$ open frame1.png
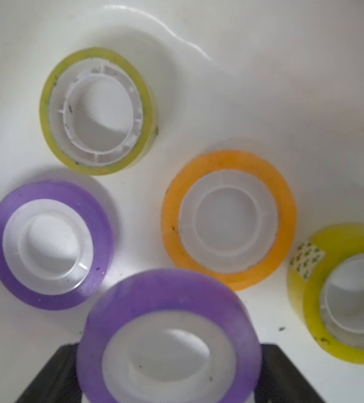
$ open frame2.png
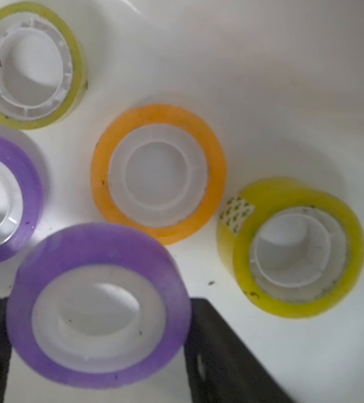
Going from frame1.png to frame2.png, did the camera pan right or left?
Right
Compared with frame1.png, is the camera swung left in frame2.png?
No
